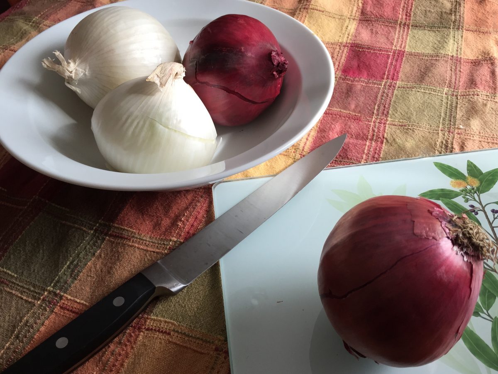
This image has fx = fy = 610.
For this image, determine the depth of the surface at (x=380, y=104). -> 50.6 cm
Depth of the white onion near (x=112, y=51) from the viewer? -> 41.5 cm
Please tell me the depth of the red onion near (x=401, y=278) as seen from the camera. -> 29.0 cm
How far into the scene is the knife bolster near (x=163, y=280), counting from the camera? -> 37.2 cm
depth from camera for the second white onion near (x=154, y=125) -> 38.2 cm
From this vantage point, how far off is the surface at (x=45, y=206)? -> 43.6 cm
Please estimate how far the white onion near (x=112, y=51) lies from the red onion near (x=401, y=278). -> 24.9 cm
